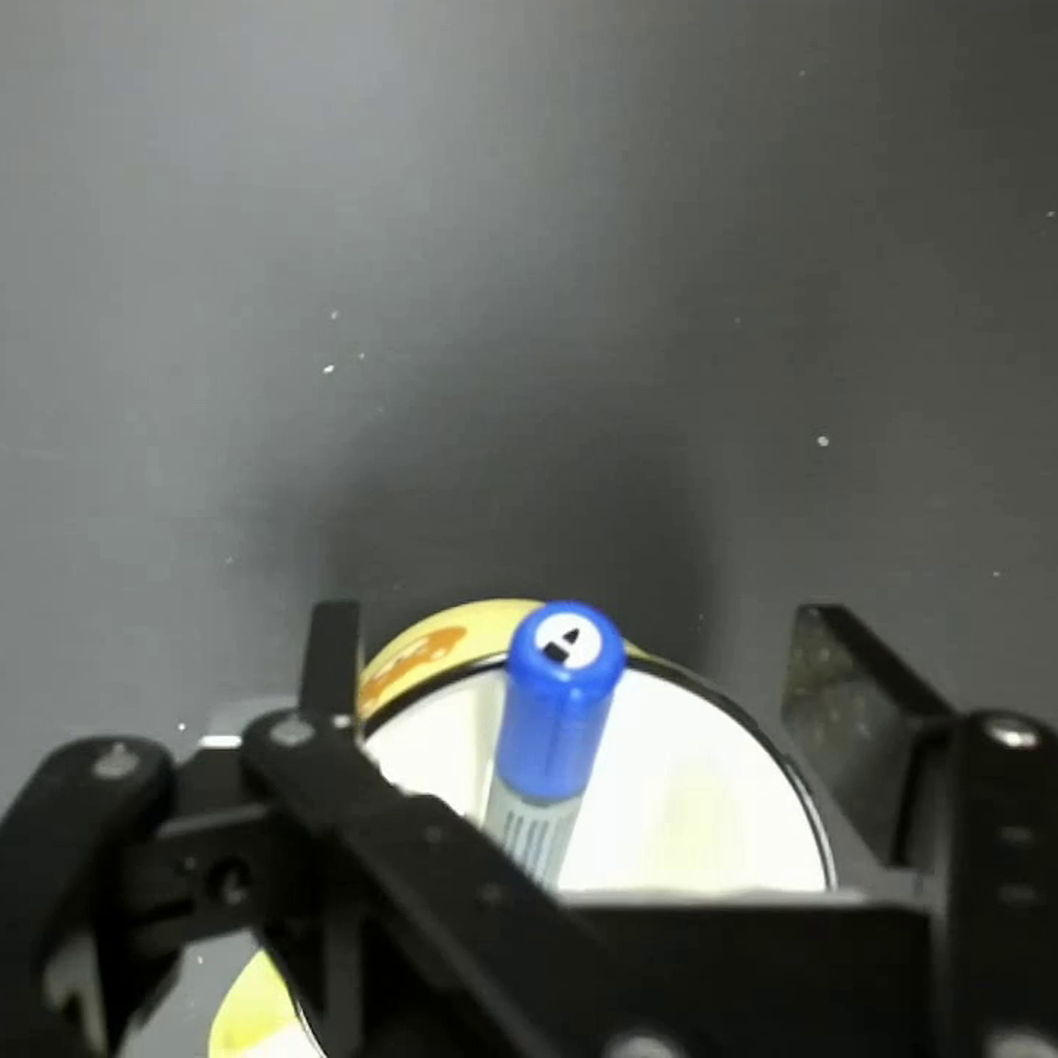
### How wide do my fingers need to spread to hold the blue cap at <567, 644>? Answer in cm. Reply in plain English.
About 1.6 cm, judging by the image.

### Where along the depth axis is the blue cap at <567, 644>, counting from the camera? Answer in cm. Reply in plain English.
I'd estimate 15.9 cm.

